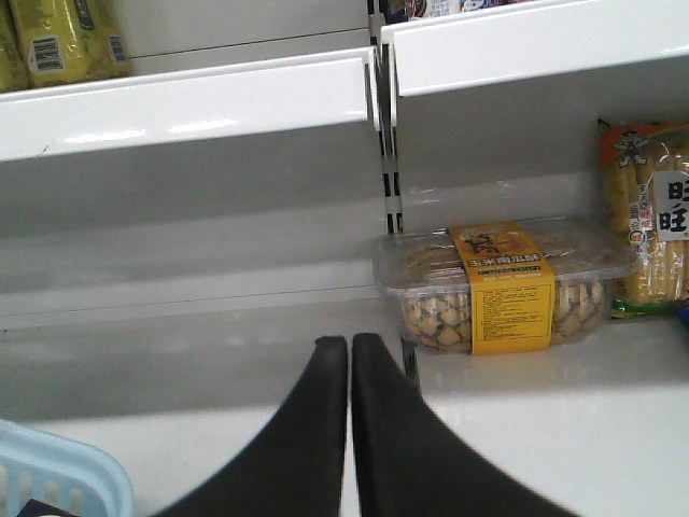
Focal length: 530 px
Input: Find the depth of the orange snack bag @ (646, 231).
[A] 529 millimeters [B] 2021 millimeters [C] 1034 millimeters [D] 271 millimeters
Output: A
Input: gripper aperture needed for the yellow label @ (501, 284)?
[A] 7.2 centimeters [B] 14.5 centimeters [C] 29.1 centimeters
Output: A
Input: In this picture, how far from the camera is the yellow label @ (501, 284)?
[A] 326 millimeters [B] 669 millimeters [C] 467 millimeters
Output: C
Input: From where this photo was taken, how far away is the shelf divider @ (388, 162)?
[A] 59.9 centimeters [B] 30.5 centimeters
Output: A
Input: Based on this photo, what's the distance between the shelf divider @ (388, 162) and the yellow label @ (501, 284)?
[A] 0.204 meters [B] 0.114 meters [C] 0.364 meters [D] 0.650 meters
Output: A
